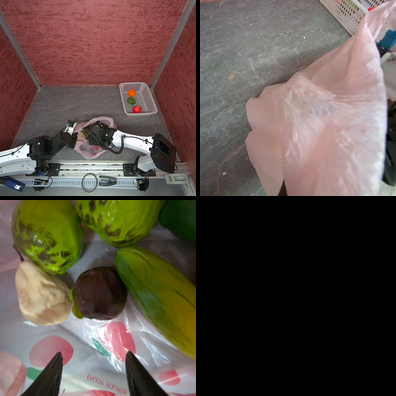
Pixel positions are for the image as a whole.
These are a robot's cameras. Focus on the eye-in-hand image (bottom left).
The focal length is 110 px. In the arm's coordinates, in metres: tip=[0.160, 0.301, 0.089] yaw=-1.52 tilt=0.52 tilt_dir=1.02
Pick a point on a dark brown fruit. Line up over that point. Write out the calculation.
Dark brown fruit: at (101, 292)
Going straight down, the gripper lands at: (113, 323)
Gap right in the image ≈ -0.001 m
Gap up in the image ≈ 0.049 m
Image right, in the arm's axes = (cos(yaw), sin(yaw)) = (cos(-1.52), sin(-1.52)) = (0.051, -0.999)
Image up, in the arm's axes = (-sin(yaw), cos(yaw)) = (0.999, 0.051)
Move = gap right * image right + gap up * image up = -0.001 * (0.051, -0.999) + 0.049 * (0.999, 0.051) = (0.049, 0.003) m
New position = tip + move = (0.160, 0.301) + (0.049, 0.003) = (0.209, 0.304) m
Distance to move = sqrt(0.049^2 + 0.003^2) = 0.049 m
Already lined up (within 0.02 m)? 0.049 >= 0.02, so no
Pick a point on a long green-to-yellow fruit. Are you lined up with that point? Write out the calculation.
Long green-to-yellow fruit: at (172, 305)
Going straight down, the gripper lands at: (113, 323)
Gap right in the image ≈ 0.059 m
Gap up in the image ≈ 0.042 m
Image right, in the arm's axes = (cos(yaw), sin(yaw)) = (cos(-1.52), sin(-1.52)) = (0.051, -0.999)
Image up, in the arm's axes = (-sin(yaw), cos(yaw)) = (0.999, 0.051)
Move = gap right * image right + gap up * image up = 0.059 * (0.051, -0.999) + 0.042 * (0.999, 0.051) = (0.045, -0.057) m
New position = tip + move = (0.160, 0.301) + (0.045, -0.057) = (0.205, 0.244) m
Distance to move = sqrt(0.045^2 + (-0.057)^2) = 0.073 m
Lined up (within 0.02 m)? 0.073 >= 0.02, so no
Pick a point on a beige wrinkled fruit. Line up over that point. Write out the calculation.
Beige wrinkled fruit: at (41, 294)
Going straight down, the gripper lands at: (113, 323)
Gap right in the image ≈ -0.069 m
Gap up in the image ≈ 0.045 m
Image right, in the arm's axes = (cos(yaw), sin(yaw)) = (cos(-1.52), sin(-1.52)) = (0.051, -0.999)
Image up, in the arm's axes = (-sin(yaw), cos(yaw)) = (0.999, 0.051)
Move = gap right * image right + gap up * image up = -0.069 * (0.051, -0.999) + 0.045 * (0.999, 0.051) = (0.041, 0.071) m
New position = tip + move = (0.160, 0.301) + (0.041, 0.071) = (0.201, 0.372) m
Distance to move = sqrt(0.041^2 + 0.071^2) = 0.082 m
Already lined up (within 0.02 m)? 0.082 >= 0.02, so no
